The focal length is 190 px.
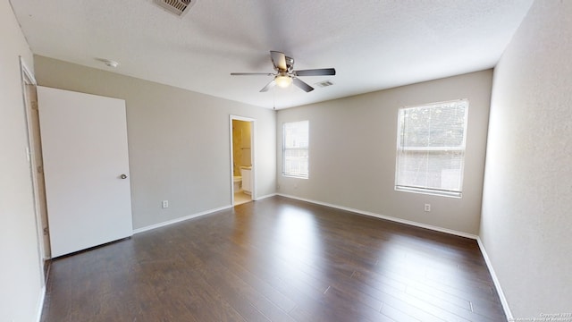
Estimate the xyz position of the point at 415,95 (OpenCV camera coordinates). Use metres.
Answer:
(2.16, -1.10, 3.21)

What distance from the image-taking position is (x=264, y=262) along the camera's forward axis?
2.28m

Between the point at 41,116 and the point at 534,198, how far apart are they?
4.63m

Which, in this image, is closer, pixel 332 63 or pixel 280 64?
pixel 280 64

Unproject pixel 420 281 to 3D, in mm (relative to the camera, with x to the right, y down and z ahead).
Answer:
(1357, 1213, 1938)

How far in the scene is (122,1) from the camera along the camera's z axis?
145 cm

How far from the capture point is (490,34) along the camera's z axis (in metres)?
1.83

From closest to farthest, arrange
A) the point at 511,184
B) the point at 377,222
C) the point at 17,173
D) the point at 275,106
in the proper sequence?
the point at 17,173 < the point at 511,184 < the point at 377,222 < the point at 275,106

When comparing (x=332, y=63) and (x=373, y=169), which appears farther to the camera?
(x=373, y=169)

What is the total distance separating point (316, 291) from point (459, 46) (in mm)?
2910

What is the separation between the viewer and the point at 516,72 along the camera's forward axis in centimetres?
173

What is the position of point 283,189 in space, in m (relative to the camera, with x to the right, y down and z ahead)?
(-0.06, 0.79, 5.40)

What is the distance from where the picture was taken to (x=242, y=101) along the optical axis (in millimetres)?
4375

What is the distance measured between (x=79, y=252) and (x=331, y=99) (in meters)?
4.81

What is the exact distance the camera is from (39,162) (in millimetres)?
2240

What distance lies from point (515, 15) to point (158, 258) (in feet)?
14.0

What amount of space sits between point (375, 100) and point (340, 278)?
3.10 m

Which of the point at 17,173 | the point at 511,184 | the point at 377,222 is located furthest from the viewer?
the point at 377,222

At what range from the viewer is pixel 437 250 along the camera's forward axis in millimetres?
2496

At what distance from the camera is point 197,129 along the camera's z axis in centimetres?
369

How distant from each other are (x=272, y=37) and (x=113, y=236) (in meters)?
3.36

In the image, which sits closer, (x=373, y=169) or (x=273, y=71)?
(x=273, y=71)

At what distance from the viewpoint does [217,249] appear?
2588 millimetres
